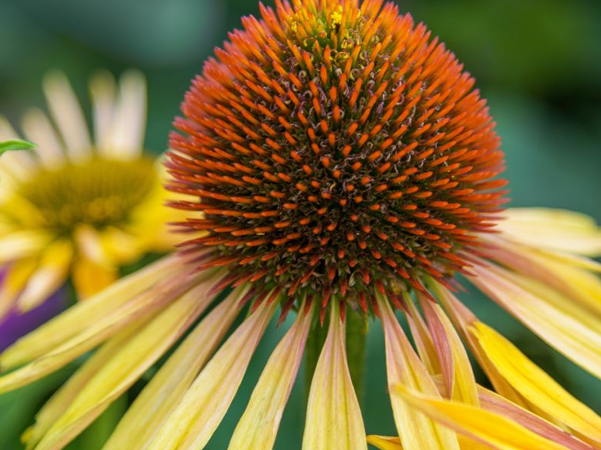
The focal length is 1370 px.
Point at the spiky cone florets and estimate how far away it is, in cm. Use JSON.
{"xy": [336, 151], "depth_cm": 15.9}
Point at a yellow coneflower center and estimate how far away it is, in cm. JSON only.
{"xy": [88, 192], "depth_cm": 21.7}
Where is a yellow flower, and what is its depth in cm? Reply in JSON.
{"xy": [324, 240], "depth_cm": 15.3}
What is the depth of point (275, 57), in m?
0.162
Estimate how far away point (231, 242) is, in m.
0.157
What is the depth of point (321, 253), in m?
0.155
